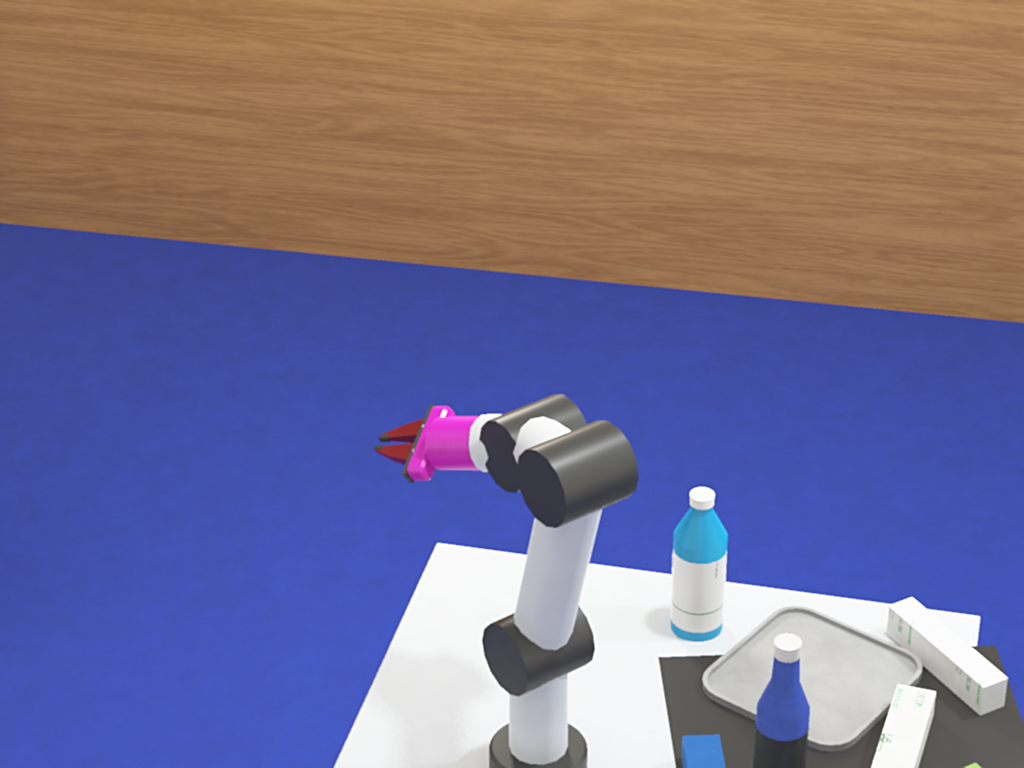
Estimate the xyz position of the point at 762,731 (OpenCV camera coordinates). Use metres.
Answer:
(0.282, 0.391, 2.669)

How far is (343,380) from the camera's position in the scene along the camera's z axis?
5033mm

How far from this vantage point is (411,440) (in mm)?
2851

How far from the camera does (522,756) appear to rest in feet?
9.033

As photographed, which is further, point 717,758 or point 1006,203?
point 1006,203

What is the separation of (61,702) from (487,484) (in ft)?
3.264

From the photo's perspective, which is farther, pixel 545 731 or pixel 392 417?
pixel 392 417

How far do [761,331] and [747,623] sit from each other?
221.6cm

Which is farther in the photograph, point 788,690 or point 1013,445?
point 1013,445

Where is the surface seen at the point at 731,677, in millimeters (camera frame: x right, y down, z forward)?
(271, 363, 2936)

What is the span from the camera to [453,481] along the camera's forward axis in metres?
4.702

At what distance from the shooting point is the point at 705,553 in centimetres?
293.2

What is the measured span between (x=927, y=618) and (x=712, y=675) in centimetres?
28.1

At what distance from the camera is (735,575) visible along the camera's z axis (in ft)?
14.528

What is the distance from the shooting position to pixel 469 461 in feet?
9.064

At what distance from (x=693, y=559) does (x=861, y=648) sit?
0.813ft

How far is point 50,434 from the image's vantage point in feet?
15.938
